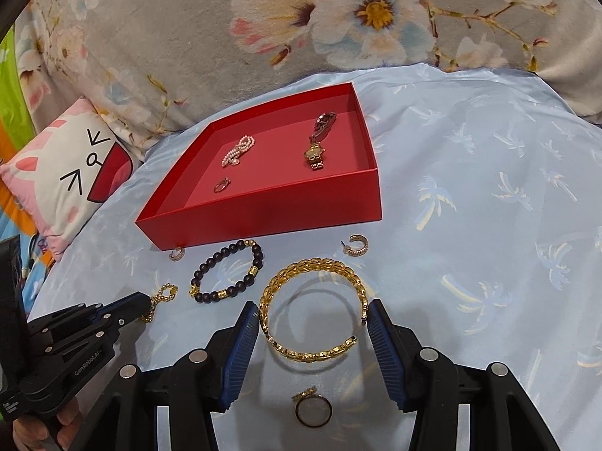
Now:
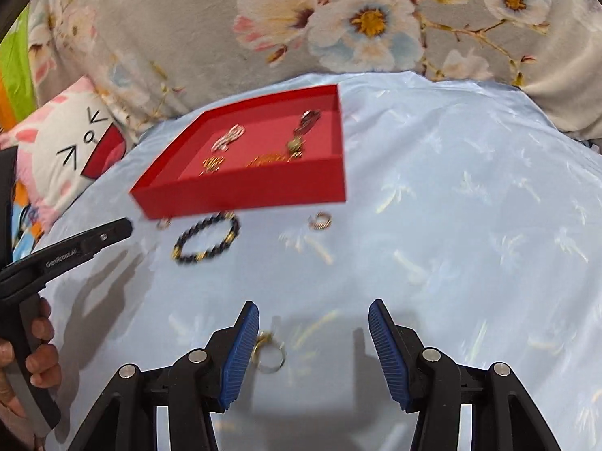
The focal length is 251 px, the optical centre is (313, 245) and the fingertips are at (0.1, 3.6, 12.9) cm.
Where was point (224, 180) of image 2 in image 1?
[240, 198]
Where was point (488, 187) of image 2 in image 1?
[526, 189]
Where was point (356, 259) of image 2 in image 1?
[402, 289]
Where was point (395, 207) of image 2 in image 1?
[435, 221]
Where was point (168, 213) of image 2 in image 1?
[181, 241]
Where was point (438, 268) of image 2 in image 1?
[491, 292]
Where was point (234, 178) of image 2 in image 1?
[251, 196]
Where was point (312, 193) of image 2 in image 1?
[342, 211]
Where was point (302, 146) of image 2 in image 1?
[322, 155]
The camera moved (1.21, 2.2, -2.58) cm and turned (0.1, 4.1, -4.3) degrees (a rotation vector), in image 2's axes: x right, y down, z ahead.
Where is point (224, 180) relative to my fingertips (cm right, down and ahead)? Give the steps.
In image 1: (240, 198)
Lens distortion: too large to triangulate
Depth ~ 21.0 cm
Right of the camera ~ -8.0 cm
Down from the camera ~ -5.9 cm
From the fingertips = (right, down, depth) - fingertips = (-8.0, -5.9, 21.0) - (0.1, 3.6, 12.9) = (-8.1, -9.5, 8.1) cm
Is that point where the fingertips would close? no
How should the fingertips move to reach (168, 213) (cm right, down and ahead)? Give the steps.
In image 1: (181, 241)
Lens distortion: too large to triangulate
Depth ~ 24.8 cm
Right of the camera ~ -16.4 cm
Down from the camera ~ -3.6 cm
From the fingertips = (right, down, depth) - fingertips = (-16.4, -3.6, 24.8) - (0.1, 3.6, 12.9) = (-16.5, -7.2, 11.9) cm
Is that point where the fingertips would close? no
